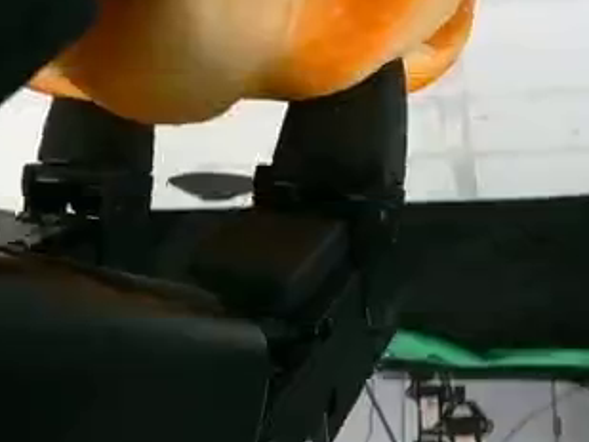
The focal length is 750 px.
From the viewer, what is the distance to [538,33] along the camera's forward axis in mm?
223

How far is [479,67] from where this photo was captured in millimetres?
254

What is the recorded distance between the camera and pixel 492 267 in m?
0.829

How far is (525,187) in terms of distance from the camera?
44.8cm

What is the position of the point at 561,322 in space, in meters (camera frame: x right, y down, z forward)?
(0.276, 0.104, 0.796)

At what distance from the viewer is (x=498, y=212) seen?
0.829 meters

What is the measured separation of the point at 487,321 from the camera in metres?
0.836

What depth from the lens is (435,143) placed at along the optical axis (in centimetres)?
35.6

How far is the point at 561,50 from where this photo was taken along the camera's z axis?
23.7 cm

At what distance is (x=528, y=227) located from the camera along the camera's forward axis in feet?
2.657
